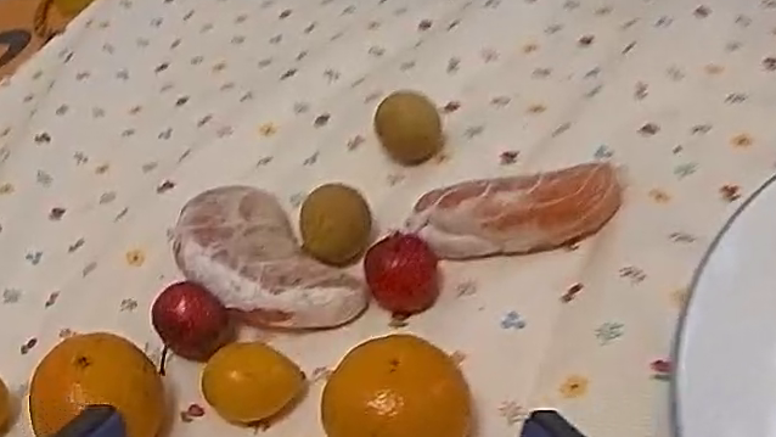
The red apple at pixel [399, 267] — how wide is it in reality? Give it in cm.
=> 2.3 cm.
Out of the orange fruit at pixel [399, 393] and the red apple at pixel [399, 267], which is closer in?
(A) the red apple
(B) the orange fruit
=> (B) the orange fruit
